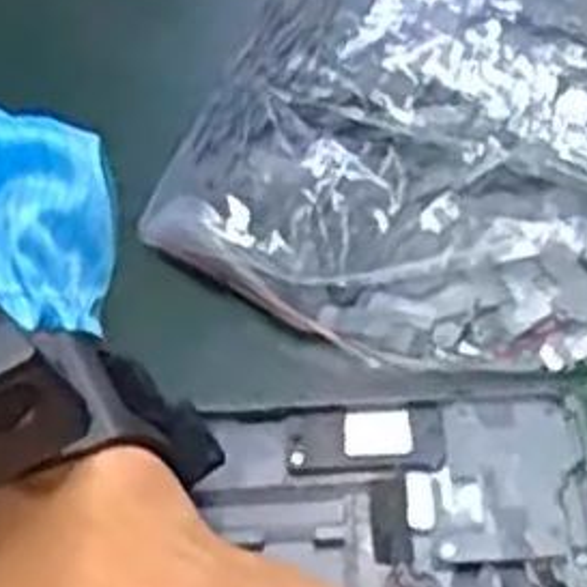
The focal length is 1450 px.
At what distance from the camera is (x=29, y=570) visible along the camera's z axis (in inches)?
12.07

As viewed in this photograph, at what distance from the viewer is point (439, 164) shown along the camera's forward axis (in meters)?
0.458

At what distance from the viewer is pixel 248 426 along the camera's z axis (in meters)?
0.382

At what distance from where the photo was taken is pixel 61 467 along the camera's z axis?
0.317m

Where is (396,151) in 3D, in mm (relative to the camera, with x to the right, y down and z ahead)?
(32, -45, 455)

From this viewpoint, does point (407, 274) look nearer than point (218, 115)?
Yes

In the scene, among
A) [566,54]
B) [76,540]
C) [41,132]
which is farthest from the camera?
[566,54]

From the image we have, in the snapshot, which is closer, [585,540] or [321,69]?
[585,540]

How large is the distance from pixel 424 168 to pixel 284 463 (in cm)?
12.6

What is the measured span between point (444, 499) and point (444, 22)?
7.81 inches

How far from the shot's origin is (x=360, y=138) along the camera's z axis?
0.460m

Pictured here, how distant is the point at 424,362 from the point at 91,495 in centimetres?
14.2

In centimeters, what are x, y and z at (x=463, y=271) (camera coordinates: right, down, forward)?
(5.2, -0.7, 44.7)

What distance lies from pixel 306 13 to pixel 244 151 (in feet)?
0.213

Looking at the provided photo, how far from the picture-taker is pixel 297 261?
0.445m

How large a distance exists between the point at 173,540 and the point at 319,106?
7.98 inches

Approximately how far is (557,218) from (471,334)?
0.044 m

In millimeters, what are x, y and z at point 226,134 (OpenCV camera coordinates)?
(-22, -53, 483)

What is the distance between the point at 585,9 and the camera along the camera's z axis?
495 millimetres

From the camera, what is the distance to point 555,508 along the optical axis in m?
0.359

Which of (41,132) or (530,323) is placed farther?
(530,323)

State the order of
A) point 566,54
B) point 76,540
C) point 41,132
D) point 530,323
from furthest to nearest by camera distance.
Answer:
point 566,54, point 530,323, point 41,132, point 76,540

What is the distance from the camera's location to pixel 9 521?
1.027ft
